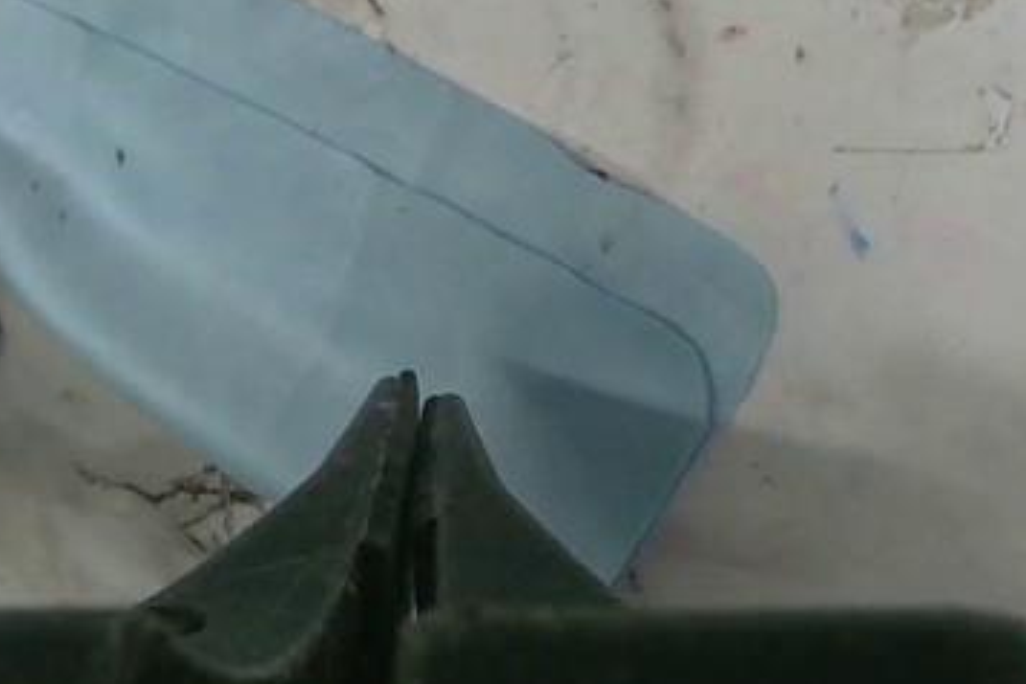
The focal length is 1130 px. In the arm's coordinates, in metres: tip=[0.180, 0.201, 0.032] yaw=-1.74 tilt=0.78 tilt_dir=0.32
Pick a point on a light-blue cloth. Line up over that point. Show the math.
Light-blue cloth: at (251, 208)
Where the gripper would land: (485, 380)
Error right in the image: about -0.040 m
Error up in the image: about 0.024 m
Image right, in the arm's axes = (cos(yaw), sin(yaw)) = (cos(-1.74), sin(-1.74)) = (-0.168, -0.986)
Image up, in the arm's axes = (-sin(yaw), cos(yaw)) = (0.986, -0.168)
Move = error right * image right + error up * image up = -0.040 * (-0.168, -0.986) + 0.024 * (0.986, -0.168) = (0.030, 0.035) m
Goal = tip + move = (0.180, 0.201) + (0.030, 0.035) = (0.210, 0.236) m
Length of the move = sqrt(0.030^2 + 0.035^2) = 0.046 m
Lined up before moving (within 0.02 m)? 0.046 >= 0.02, so no
